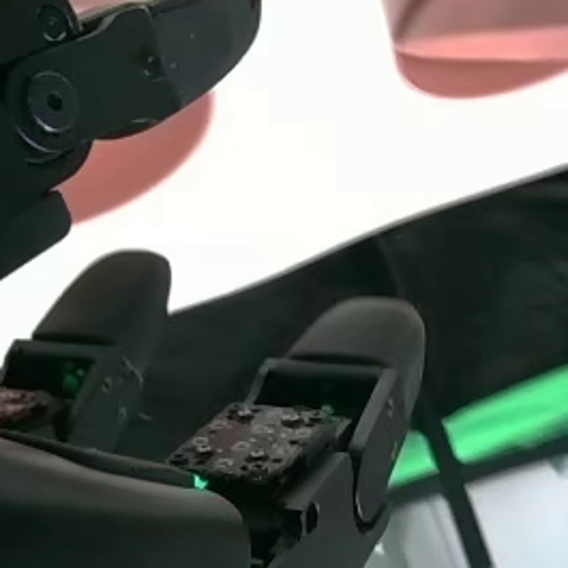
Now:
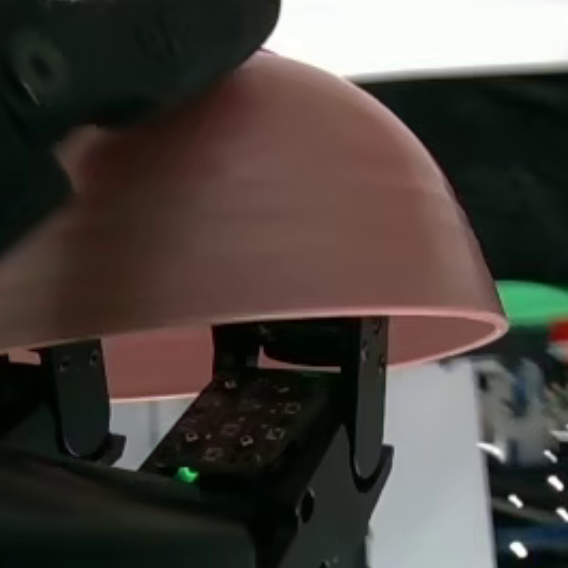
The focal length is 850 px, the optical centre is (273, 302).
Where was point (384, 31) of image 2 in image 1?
[393, 176]
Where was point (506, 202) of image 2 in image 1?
[558, 294]
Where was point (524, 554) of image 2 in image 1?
out of view
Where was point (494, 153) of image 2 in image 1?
[532, 254]
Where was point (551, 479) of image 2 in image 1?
out of view
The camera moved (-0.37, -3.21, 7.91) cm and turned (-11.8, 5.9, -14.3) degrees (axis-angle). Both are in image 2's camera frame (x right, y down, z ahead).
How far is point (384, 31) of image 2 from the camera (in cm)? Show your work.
In image 1: (393, 176)
Lens distortion: small
Without the rotation = (393, 176) rotated by (11.8, -5.9, 14.3) degrees = (360, 18)
Disparity in x = 360 - 384 = -24 px
Pixels from centre = 360 - 273 = 87 px
Depth = (focal length · move right - pixels from centre · move ahead) / disparity = (850 · (-0.37) - 87 · 7.91) / (-24) = (-314.5 - 688.17) / (-24) = -1002.67 / (-24) = 41.8 cm
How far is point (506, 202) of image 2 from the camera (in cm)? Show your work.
In image 1: (558, 294)
Lens distortion: small
Without the rotation = (558, 294) rotated by (11.8, -5.9, 14.3) degrees = (483, 180)
Disparity in x = 483 - 506 = -23 px
Pixels from centre = 483 - 273 = 210 px
Depth = (focal length · move right - pixels from centre · move ahead) / disparity = (850 · (-0.37) - 210 · 7.91) / (-23) = (-314.5 - 1661.1) / (-23) = -1975.6 / (-23) = 85.9 cm
